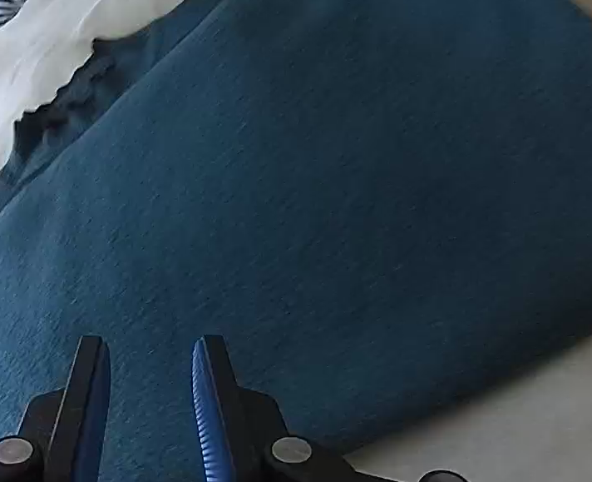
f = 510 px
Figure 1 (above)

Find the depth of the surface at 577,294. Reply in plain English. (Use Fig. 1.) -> From where the picture was taken, the surface at 577,294 is about 12.7 cm away.
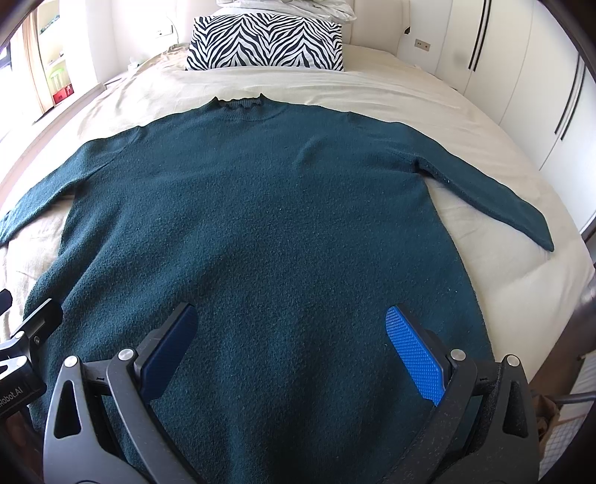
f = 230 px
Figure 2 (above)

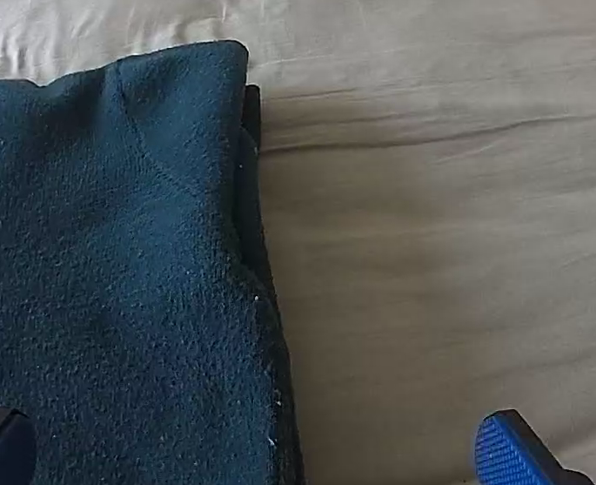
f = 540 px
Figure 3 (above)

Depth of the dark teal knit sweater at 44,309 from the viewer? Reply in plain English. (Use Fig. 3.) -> The estimated depth of the dark teal knit sweater at 44,309 from the camera is 16.7 cm.
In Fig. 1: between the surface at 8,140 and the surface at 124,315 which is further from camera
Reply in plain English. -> Checking the surface at 8,140 against the surface at 124,315, the farther from the camera turns out to be the surface at 8,140.
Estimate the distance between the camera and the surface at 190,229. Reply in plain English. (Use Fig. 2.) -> In camera coordinates, the surface at 190,229 has a depth of 21.5 cm.
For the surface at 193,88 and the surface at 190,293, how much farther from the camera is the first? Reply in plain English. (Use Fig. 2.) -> Taking the surface at 190,293 as the reference, the surface at 193,88 is farther away by 29.7 cm.
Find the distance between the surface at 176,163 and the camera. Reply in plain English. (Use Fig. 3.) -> Looking through the camera, the surface at 176,163 is about 19.9 cm away.
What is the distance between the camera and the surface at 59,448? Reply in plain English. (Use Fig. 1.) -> Judging by eye, the surface at 59,448 is 7.3 cm from the camera.
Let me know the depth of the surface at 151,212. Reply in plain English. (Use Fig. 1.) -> The depth of the surface at 151,212 is 23.5 cm.
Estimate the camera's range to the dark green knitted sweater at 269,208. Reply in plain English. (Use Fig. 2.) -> The distance from the camera to the dark green knitted sweater at 269,208 is 23.5 cm.
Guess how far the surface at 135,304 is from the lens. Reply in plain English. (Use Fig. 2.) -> In camera coordinates, the surface at 135,304 has a depth of 16.3 cm.
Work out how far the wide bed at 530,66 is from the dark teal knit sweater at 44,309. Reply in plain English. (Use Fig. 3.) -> The dark teal knit sweater at 44,309 lies at a distance from the wide bed at 530,66 of about 31.6 cm.
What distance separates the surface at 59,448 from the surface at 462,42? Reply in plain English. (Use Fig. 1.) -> Taking depth into account, the surface at 59,448 and the surface at 462,42 are 18.3 cm apart.
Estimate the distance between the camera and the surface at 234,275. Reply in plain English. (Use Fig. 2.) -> The camera is separated from the surface at 234,275 by 18.9 cm.
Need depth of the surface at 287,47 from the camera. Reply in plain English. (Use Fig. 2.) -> Seen from the camera, the surface at 287,47 lies at a depth of 61.9 cm.
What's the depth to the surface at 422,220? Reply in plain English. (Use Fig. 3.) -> The distance between the camera and the surface at 422,220 comes out to 23.9 cm.
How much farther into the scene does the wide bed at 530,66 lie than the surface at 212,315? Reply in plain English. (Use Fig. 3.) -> The range offset of the wide bed at 530,66 beyond the surface at 212,315 is 15.9 cm.
